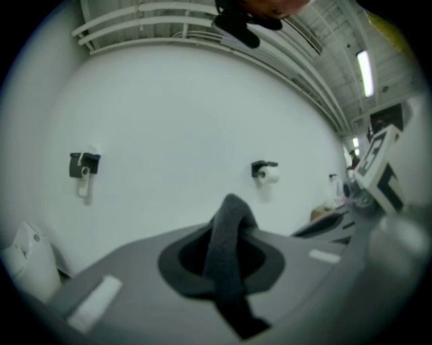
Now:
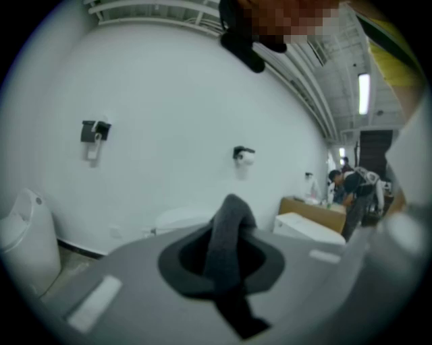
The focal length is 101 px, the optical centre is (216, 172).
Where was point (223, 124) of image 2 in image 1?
[233, 136]
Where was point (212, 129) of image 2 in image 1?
[220, 145]
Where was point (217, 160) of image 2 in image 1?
[233, 182]
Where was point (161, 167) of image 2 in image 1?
[161, 202]
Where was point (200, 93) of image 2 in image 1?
[200, 104]
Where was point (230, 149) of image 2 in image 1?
[247, 166]
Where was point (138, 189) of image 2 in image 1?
[137, 230]
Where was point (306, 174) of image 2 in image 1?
[330, 176]
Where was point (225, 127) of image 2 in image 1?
[235, 139]
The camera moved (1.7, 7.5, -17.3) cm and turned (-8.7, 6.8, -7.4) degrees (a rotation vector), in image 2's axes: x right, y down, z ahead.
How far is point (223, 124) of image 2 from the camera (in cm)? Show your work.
Match in image 1: (233, 136)
Lens distortion: small
With the camera's turn undone = (233, 136) rotated by (8.7, -6.8, 7.4) degrees = (227, 120)
Shift in x = 227 - 223 = 4 px, too small to triangulate
Depth by eye: about 78.7 cm
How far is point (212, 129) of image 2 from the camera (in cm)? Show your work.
Match in image 1: (220, 145)
Lens distortion: small
With the camera's turn undone = (220, 145) rotated by (8.7, -6.8, 7.4) degrees = (213, 128)
Shift in x = 213 - 212 = 1 px, too small to triangulate
Depth by eye: about 74.8 cm
